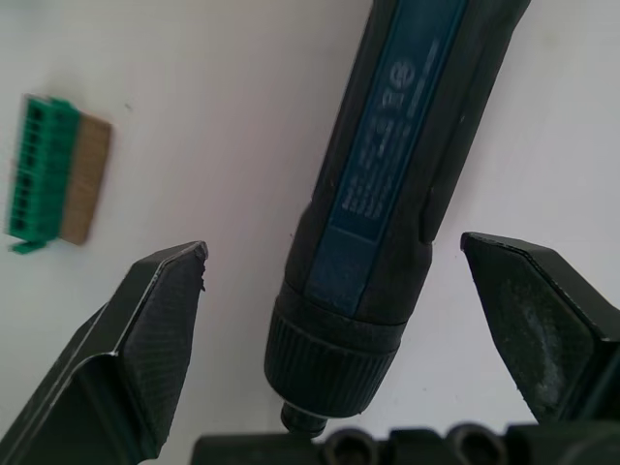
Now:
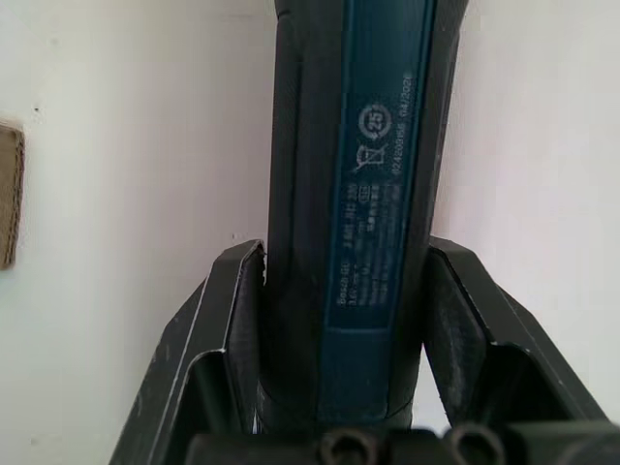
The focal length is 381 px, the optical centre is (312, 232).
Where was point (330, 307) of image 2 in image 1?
moved
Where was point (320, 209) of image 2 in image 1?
moved
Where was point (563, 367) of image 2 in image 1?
on the gripper
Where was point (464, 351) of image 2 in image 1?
on the gripper
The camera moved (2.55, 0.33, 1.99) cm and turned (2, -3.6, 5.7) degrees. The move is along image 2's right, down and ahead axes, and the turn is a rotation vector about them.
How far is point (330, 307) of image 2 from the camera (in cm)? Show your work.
Match in image 1: it moved, so can't triangulate
Depth by eye ≈ 7.0 cm
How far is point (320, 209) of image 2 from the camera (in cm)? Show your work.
Match in image 1: it moved, so can't triangulate
Depth by eye ≈ 6.6 cm
